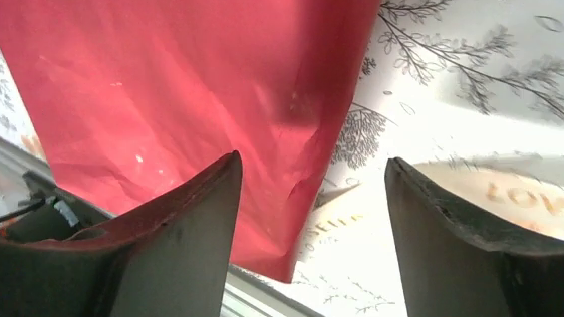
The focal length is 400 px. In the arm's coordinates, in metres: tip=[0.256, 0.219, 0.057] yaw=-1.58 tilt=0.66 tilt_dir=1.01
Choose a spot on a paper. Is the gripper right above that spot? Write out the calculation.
Paper: pixel (186, 15)
Spot straight below the gripper: (369, 112)
Error right in the image ~ -0.077 m
Error up in the image ~ 0.041 m
Image right, in the arm's axes = (cos(yaw), sin(yaw)) = (cos(-1.58), sin(-1.58)) = (-0.009, -1.000)
Image up, in the arm's axes = (-sin(yaw), cos(yaw)) = (1.000, -0.009)
Move = error right * image right + error up * image up = -0.077 * (-0.009, -1.000) + 0.041 * (1.000, -0.009) = (0.042, 0.077) m
New position = tip + move = (0.256, 0.219) + (0.042, 0.077) = (0.298, 0.296) m
Distance to move = sqrt(0.042**2 + 0.077**2) = 0.088 m
Lined up (within 0.02 m)? 0.088 >= 0.02, so no
